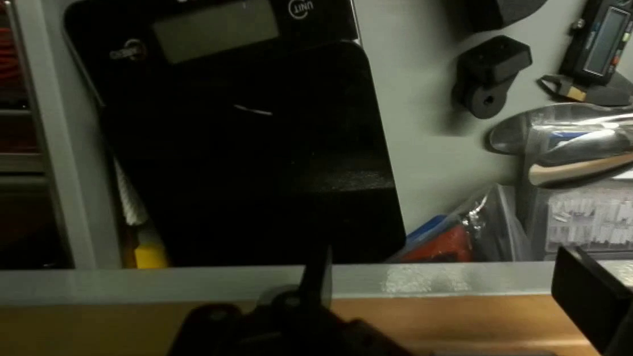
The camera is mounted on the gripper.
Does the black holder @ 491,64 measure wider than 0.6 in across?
Yes
